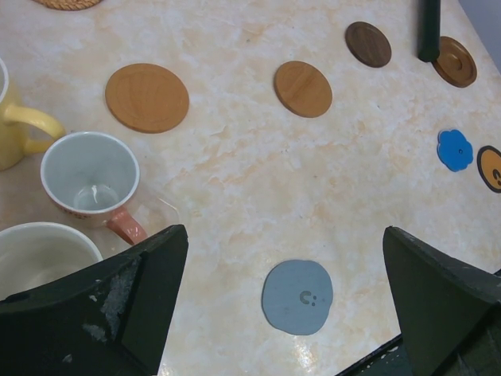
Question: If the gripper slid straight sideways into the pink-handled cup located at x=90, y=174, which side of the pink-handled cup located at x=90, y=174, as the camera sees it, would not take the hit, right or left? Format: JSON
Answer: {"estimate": "left"}

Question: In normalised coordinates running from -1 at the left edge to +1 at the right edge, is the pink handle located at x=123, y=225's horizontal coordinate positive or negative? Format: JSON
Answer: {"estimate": "negative"}

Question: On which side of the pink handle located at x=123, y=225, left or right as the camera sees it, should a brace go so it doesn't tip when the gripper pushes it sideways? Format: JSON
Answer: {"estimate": "left"}

